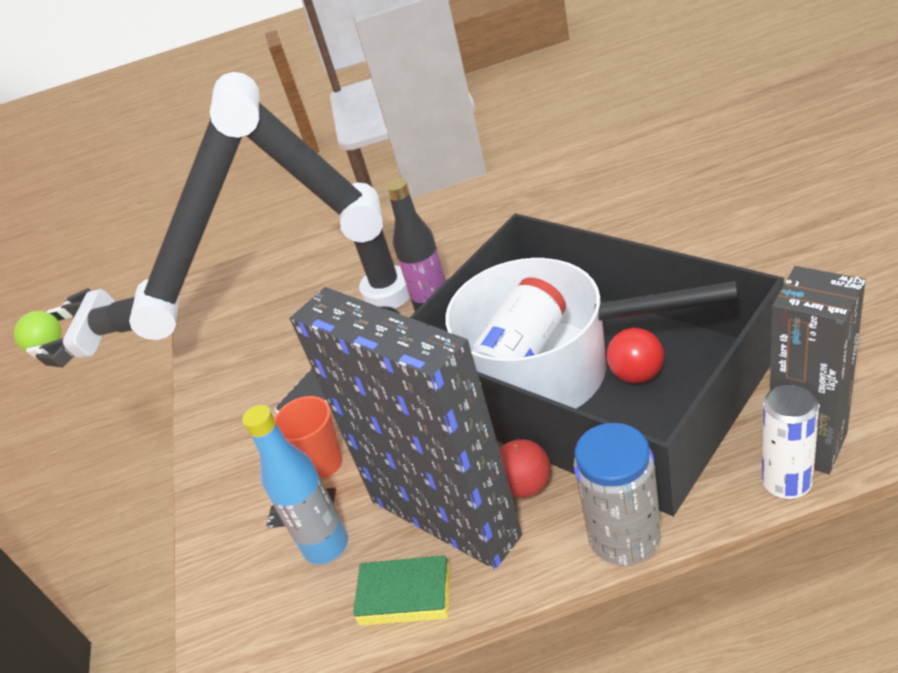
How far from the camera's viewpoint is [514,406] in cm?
103.7

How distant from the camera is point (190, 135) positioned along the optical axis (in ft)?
13.416

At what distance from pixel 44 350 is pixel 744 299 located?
3.292 ft

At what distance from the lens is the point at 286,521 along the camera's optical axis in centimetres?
98.8

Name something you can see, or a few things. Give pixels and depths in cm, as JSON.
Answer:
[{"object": "jar", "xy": [523, 322], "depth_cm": 110.3}]

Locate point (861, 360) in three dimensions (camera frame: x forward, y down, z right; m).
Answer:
(1.087, 0.030, 0.515)

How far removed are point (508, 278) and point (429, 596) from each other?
0.464 meters

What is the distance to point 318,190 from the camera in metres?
1.235

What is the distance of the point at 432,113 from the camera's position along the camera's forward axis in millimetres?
2262

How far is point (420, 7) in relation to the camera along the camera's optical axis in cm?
208.8

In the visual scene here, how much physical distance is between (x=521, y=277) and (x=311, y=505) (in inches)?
17.41

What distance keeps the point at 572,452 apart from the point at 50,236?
3242 mm

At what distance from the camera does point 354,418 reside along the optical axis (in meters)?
0.950

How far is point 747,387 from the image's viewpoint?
1.062m

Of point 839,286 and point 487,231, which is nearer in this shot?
point 839,286

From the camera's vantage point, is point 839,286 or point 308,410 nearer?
point 839,286

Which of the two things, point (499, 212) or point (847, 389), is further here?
point (499, 212)

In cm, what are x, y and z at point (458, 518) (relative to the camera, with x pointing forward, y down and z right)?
(94.7, 19.8, 1.1)
